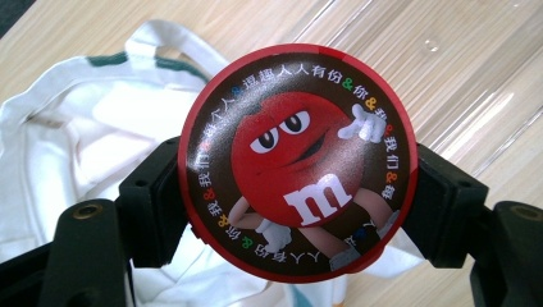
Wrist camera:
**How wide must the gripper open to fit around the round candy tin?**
Roughly 0.065 meters

